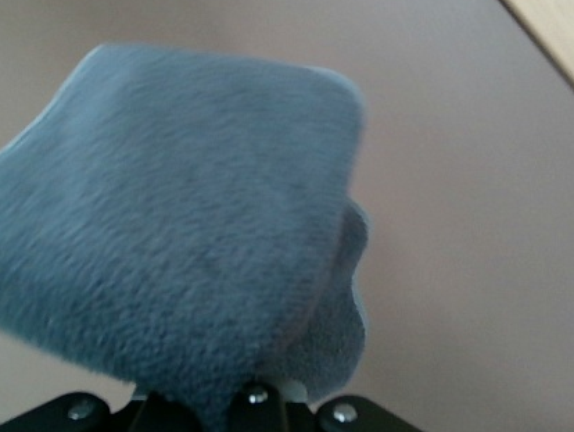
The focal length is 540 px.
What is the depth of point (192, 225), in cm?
12.2
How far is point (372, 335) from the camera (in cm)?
43.5
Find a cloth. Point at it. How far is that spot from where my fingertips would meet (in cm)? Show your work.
Where the fingertips would meet: pixel (231, 354), depth ≈ 16.4 cm
Cloth: pixel (167, 227), depth ≈ 12.1 cm
Forward = object depth - fingertip depth = 12.1 - 16.4 = -4.3 cm
Right of the fingertips ≈ -1.2 cm
Down from the fingertips ≈ -4.4 cm
Distance = √(forward² + right² + down²) = √((-4.3)² + (-1.2)² + (-4.4)²) = 6.3 cm
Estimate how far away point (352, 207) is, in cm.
13.7
